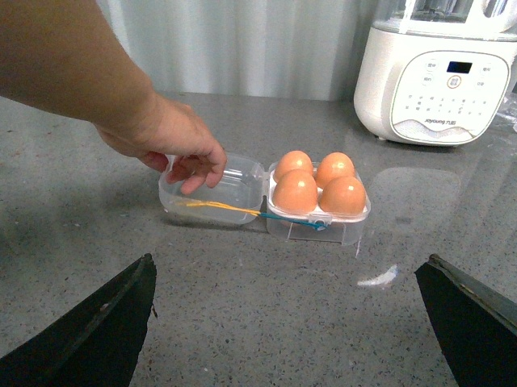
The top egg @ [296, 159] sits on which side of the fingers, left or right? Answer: right
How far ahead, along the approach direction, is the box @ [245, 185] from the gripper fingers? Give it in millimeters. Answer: about 283 millimeters
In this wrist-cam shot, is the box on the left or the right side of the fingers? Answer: left
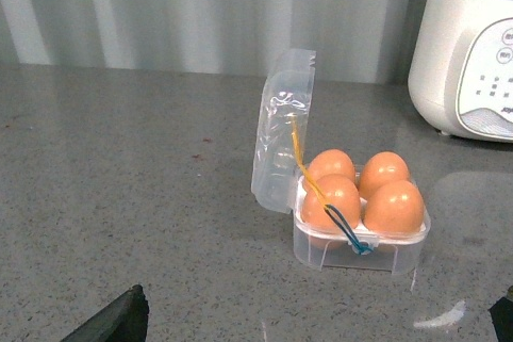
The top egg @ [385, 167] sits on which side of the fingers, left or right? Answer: right
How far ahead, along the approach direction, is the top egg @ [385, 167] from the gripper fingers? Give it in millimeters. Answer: about 230 millimeters
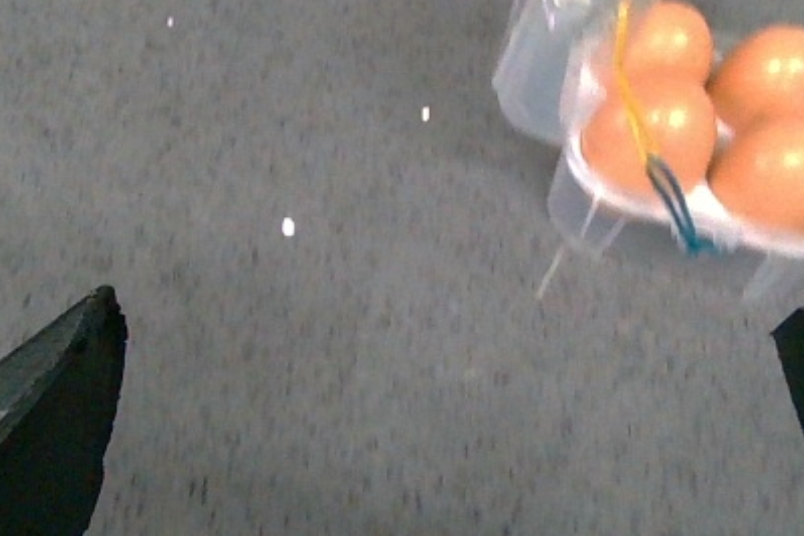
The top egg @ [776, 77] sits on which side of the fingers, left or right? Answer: right
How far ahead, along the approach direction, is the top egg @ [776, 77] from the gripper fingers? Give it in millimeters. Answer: about 181 millimeters
